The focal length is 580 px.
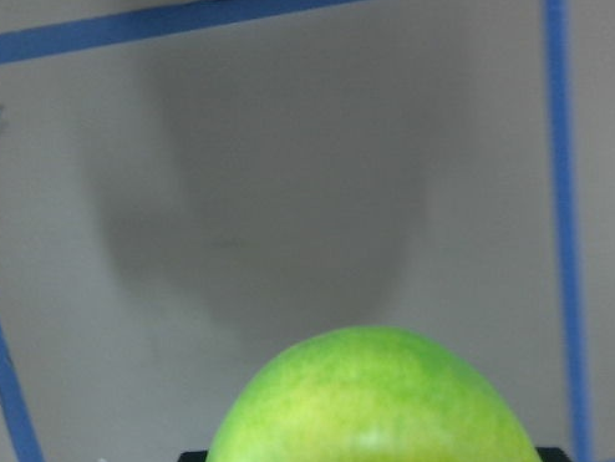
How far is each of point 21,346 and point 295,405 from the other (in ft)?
0.490

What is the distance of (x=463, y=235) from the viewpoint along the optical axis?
0.799ft

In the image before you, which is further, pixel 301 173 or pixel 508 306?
pixel 508 306

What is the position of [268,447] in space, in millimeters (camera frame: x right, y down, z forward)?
(-8, 45, 117)

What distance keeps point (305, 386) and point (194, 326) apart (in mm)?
116

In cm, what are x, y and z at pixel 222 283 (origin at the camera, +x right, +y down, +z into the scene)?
(-3.4, 2.1, 23.0)

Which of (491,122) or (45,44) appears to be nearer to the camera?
(45,44)

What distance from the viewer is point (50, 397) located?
230mm

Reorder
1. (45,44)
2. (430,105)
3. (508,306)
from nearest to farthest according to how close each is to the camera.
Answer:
(45,44), (430,105), (508,306)

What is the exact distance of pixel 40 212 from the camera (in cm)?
21.6

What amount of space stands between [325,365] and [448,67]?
0.147m

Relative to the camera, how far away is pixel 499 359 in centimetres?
25.7

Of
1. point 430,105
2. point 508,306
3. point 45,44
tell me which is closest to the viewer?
point 45,44

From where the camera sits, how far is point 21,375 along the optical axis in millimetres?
227

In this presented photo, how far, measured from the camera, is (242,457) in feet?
0.392

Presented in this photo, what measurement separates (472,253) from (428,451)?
5.72 inches

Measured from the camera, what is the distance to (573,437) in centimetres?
27.1

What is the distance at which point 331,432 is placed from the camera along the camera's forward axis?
0.379ft

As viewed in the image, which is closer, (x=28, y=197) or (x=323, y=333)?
(x=28, y=197)

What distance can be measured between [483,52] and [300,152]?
8.3 centimetres

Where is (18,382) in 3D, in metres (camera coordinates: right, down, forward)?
(-0.114, 0.060, 0.227)

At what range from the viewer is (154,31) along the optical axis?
212 millimetres

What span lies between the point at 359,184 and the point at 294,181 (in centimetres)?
2.6
